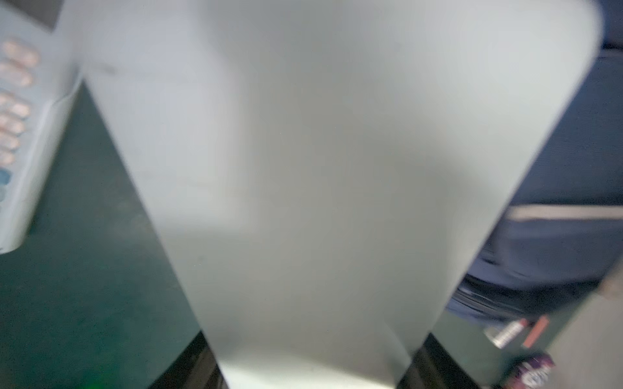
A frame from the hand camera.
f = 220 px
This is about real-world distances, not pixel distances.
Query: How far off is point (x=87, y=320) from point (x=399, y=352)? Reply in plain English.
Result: That's roughly 22.9 cm.
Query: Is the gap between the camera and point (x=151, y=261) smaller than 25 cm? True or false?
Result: True.
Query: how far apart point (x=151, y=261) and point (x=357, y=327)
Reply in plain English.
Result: Straight line: 16.9 cm.
